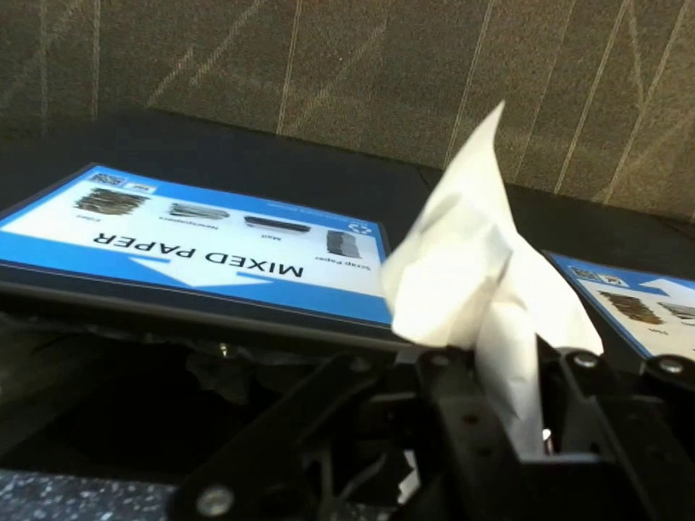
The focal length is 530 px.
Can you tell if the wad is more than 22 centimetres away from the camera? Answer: No.
